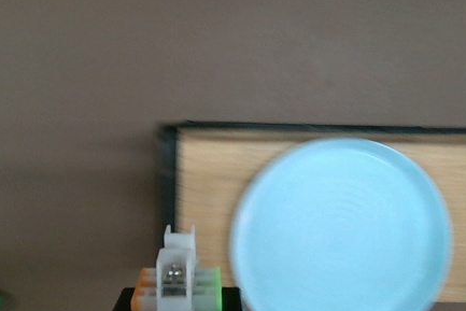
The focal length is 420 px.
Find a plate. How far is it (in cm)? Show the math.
Pixel: (341, 236)
Edges: (232, 234), (449, 252)
Size in pixels = √((449 - 232)² + (252 - 234)²) = 218 px
Real size ≈ 18.6 cm
Depth = focal length × real size / size in pixels = 420 × 18.6 / 218 = 35.8 cm
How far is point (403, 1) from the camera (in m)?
0.50
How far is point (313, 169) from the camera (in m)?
0.36
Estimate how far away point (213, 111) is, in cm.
51.4
